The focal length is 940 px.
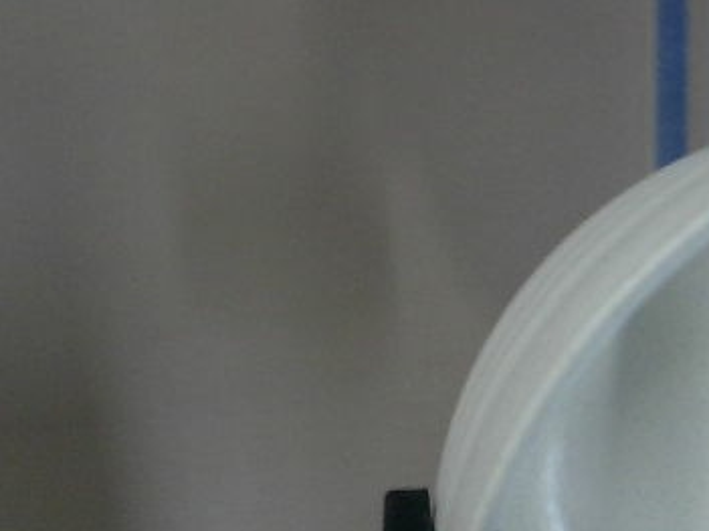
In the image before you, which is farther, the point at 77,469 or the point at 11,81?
the point at 77,469

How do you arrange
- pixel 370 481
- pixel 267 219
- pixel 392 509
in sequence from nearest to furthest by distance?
pixel 392 509 → pixel 267 219 → pixel 370 481

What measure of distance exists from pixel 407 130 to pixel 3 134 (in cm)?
9.9

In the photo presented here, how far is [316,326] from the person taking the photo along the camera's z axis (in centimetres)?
24.6

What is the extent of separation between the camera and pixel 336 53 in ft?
0.768

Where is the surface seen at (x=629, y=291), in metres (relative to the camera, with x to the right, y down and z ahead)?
(0.038, 0.004, 0.131)

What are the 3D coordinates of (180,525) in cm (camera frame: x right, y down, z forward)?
(-4.5, 6.7, 24.7)

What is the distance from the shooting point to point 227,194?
234mm

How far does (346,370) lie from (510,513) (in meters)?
0.074

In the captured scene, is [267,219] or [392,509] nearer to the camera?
[392,509]

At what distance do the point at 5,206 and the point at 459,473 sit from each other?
0.134 m

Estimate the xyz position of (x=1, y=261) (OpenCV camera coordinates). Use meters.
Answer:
(-0.084, -0.001, 0.224)

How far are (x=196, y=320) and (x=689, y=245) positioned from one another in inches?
5.36

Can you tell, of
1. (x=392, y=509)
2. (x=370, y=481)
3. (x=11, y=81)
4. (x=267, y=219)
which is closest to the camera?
(x=392, y=509)

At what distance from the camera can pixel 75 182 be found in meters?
0.225

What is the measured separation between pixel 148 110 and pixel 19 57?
3.2 cm

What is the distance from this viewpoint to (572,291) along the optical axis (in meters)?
0.143

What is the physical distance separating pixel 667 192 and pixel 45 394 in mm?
156

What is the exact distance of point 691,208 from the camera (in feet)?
0.462

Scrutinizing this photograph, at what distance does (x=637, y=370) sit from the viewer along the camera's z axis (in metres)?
0.198

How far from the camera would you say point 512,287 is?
0.258 m

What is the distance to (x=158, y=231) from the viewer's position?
0.759 ft

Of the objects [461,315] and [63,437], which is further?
[461,315]
